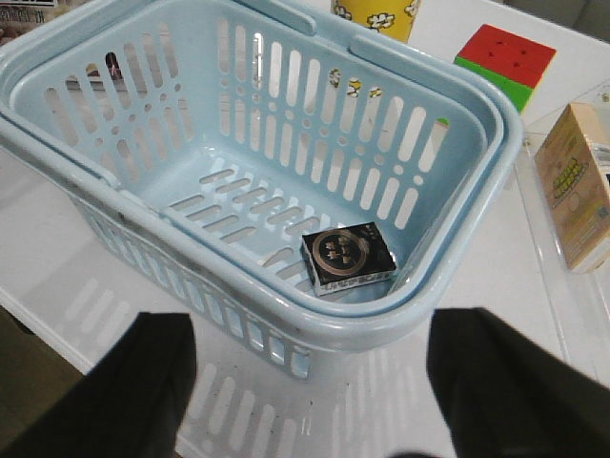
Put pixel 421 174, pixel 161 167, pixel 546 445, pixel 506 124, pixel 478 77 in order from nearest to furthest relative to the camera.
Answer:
1. pixel 546 445
2. pixel 506 124
3. pixel 478 77
4. pixel 421 174
5. pixel 161 167

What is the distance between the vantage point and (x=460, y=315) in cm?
10.5

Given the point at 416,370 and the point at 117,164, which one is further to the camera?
the point at 117,164

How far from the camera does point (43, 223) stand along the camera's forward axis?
1.484ft

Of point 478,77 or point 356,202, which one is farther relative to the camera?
point 356,202

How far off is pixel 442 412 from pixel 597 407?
0.036 metres

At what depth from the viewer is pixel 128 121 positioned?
41.2 cm

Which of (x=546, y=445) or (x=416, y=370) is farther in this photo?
(x=416, y=370)

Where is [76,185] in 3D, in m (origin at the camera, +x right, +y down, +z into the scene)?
(-0.120, -0.017, 0.251)

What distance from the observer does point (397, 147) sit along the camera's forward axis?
15.11 inches

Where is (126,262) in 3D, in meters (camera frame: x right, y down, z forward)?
(-0.158, 0.040, 0.425)

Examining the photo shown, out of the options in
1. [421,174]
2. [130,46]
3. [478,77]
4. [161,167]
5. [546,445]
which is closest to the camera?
[546,445]

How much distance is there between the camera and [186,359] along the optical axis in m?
0.103

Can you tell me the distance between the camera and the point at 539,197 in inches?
20.35

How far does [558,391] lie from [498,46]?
53.6cm

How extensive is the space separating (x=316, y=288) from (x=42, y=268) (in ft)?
0.808

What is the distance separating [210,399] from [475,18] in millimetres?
681

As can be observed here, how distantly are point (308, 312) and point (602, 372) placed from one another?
1.088 ft

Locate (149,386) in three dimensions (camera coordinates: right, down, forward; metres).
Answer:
(-0.027, 0.030, 0.084)

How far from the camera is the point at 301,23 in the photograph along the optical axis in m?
0.369

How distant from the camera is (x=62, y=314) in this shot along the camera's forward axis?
1.311 feet

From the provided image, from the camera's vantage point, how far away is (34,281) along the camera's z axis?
0.415 metres

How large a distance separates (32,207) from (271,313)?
1.159ft
